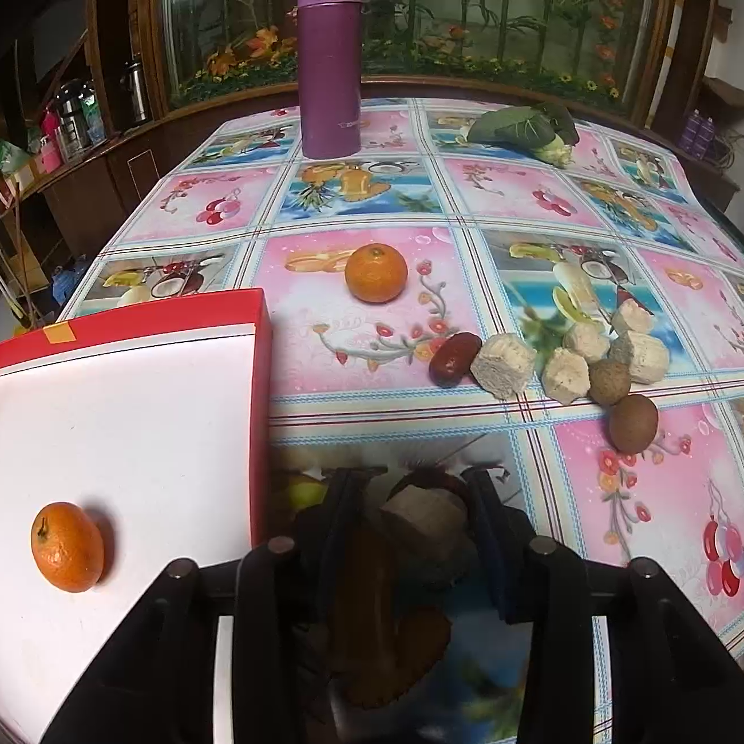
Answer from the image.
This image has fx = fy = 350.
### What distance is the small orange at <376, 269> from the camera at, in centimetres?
The depth is 16.4 centimetres.

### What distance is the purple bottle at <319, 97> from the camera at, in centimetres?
The depth is 24.4 centimetres.

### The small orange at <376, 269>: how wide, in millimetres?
31 millimetres, roughly.

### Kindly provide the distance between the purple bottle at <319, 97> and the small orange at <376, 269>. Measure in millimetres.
Around 244 millimetres, point to point.

